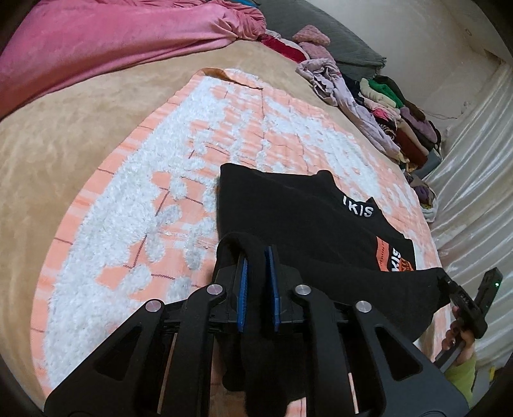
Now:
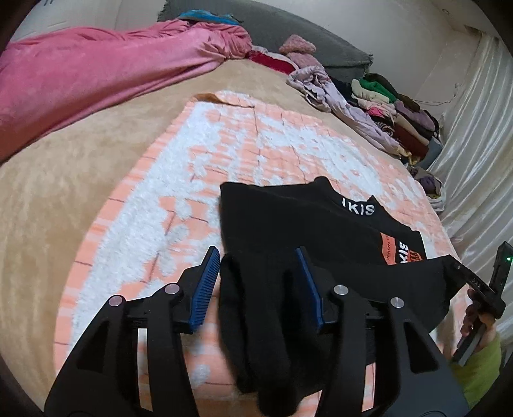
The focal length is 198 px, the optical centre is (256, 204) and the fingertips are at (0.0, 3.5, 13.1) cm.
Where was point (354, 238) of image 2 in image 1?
[352, 239]
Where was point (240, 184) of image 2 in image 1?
[241, 167]
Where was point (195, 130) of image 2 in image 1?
[199, 104]
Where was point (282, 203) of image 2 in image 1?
[283, 193]
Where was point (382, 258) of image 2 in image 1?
[376, 263]
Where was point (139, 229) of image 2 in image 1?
[128, 206]
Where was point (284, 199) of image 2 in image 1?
[285, 189]
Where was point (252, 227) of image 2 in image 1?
[252, 216]
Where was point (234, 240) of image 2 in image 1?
[230, 227]
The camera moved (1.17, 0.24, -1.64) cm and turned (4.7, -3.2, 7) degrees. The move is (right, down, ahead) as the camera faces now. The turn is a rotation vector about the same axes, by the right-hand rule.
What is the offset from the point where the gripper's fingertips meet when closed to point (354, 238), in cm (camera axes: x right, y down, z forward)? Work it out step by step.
In image 1: (352, 239)
Lens distortion: large, but it has little effect on this depth
With the camera's turn undone = (352, 239) rotated by (-4.7, 3.2, -7) degrees = (373, 244)
Disparity in x = 373 − 354 = 19 px
Pixels from centre = 373 − 256 = 117 px
Depth = (focal length × move right − pixels from centre × move ahead) / disparity = (198 × 1.17 − 117 × (-1.64)) / 19 = (231.66 − (-191.88)) / 19 = 423.54 / 19 = 22.3 cm
Right of the camera ≈ 12.2 cm
Down from the camera ≈ 4.3 cm
From the fingertips = (right, down, depth) − fingertips = (12.2, 4.3, 22.3) − (0.0, 3.5, 13.1) = (12.2, 0.8, 9.2) cm
If I closed now, would that point be between the fingertips? no
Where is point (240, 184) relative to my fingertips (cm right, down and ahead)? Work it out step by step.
In image 1: (241, 167)
Lens distortion: small
With the camera's turn undone = (241, 167) rotated by (-4.7, 3.2, -7) degrees = (249, 185)
Disparity in x = 249 − 240 = 9 px, too small to triangulate
Depth by eye ≈ 20.2 cm
Right of the camera = (x − centre x) × depth / focal length = (240 − 256) × 20.2 / 198 = -1.6 cm
Down from the camera = (y − centre y) × depth / focal length = (184 − 204) × 20.2 / 198 = -2.0 cm
From the fingertips = (right, down, depth) − fingertips = (-1.6, -2.0, 20.2) − (0.0, 3.5, 13.1) = (-1.6, -5.5, 7.1) cm
If I closed now, would that point be between the fingertips? no
